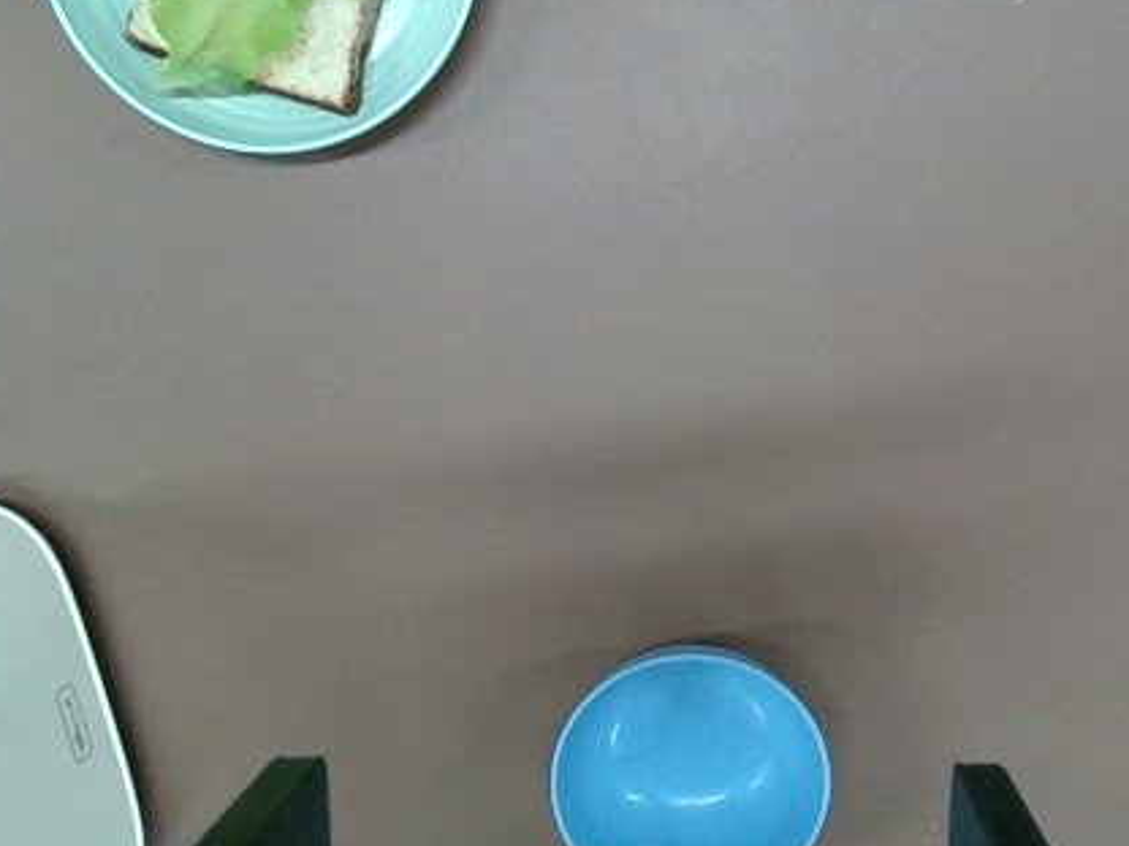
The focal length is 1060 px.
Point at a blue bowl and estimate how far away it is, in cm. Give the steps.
Position in the image: (693, 763)
Edge pixels: (552, 779), (829, 779)
Size in the image = 829 − 552 = 277 px
Physical size ≈ 13.4 cm
Distance from the camera = focal length × physical size / size in the image = 1060 × 13.4 / 277 = 51.3 cm
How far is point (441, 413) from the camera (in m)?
0.52
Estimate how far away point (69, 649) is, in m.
0.51
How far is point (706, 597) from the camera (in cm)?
53.9
